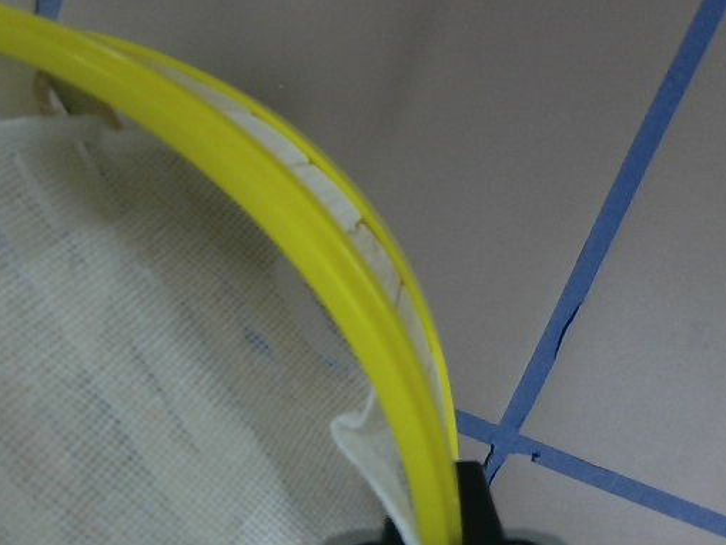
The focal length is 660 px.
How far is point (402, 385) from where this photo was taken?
0.379ft

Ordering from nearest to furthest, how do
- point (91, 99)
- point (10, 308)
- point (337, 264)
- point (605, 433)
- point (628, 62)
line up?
point (337, 264)
point (91, 99)
point (10, 308)
point (628, 62)
point (605, 433)

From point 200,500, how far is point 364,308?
0.092 meters

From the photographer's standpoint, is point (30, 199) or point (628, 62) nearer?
point (30, 199)

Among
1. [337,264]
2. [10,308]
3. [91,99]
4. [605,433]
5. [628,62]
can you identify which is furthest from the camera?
[605,433]

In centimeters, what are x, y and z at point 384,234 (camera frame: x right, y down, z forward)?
(0.5, -0.9, 15.5)

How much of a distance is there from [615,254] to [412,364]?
0.180 meters

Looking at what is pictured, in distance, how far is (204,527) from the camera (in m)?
0.176

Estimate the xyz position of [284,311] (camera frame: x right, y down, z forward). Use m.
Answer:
(-0.019, 0.010, 0.164)

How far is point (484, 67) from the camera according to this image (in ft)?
0.830

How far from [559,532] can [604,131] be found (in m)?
0.180

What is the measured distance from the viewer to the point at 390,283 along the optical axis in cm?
12.7

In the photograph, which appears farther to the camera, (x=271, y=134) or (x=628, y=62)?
(x=628, y=62)

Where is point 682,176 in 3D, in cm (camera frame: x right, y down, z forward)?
(12.9, -3.9, 26.0)

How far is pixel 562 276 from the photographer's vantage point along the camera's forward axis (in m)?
0.272

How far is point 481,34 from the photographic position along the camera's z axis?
9.85 inches

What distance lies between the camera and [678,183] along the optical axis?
0.855 feet

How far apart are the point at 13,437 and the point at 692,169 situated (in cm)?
25.3

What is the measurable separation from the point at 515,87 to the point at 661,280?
10.1cm

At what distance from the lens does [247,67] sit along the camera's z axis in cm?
25.6

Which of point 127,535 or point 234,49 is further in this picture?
point 234,49

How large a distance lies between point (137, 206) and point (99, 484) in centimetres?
7.4

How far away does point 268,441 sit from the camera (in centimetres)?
17.2
